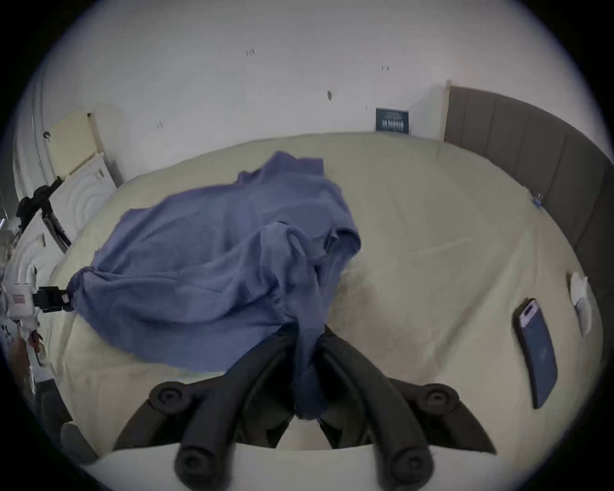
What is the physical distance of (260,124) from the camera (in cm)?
74.9

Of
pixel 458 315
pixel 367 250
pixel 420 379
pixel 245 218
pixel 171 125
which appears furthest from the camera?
pixel 171 125

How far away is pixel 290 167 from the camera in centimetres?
32.1

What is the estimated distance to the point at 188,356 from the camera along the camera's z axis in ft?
0.39

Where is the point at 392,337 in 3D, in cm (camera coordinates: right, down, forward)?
(7.4, 7.9, 13.4)

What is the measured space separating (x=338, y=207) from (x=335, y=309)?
0.380ft

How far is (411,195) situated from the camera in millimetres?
271

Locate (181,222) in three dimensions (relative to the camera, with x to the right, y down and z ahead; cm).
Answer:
(-20.5, -3.8, 25.0)

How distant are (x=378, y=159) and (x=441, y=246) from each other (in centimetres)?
30.7

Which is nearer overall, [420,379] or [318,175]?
[420,379]

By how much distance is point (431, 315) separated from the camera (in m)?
0.14

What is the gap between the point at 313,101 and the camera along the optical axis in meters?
0.67

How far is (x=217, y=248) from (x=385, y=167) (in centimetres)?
37.3

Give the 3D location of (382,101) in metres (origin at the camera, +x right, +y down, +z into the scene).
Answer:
(0.359, -0.687, 0.637)

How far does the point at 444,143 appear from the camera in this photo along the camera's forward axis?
1.791ft

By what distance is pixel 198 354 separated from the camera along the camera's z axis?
121 millimetres

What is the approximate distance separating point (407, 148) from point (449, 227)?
0.41 m

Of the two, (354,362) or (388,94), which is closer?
(354,362)

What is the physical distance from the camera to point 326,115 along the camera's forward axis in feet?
2.36

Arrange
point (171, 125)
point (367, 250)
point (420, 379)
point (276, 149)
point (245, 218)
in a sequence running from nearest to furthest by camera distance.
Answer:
point (420, 379) < point (367, 250) < point (245, 218) < point (276, 149) < point (171, 125)

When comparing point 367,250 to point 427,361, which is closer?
point 427,361

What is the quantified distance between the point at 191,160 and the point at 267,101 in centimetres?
47.8

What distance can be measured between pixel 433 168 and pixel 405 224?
0.27 m
